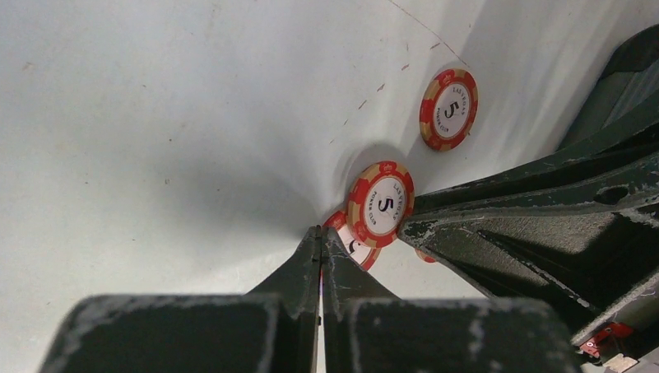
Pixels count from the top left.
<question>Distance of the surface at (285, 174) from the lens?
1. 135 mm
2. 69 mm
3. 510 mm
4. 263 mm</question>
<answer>1</answer>
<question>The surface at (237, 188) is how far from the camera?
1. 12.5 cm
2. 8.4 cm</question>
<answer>1</answer>
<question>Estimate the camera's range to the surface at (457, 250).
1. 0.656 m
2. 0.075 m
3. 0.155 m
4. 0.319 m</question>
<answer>3</answer>
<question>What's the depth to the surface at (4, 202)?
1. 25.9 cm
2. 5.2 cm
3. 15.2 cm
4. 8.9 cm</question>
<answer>4</answer>
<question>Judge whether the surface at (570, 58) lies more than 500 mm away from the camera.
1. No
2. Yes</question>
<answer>1</answer>
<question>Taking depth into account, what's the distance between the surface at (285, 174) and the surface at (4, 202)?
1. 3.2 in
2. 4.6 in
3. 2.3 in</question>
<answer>1</answer>
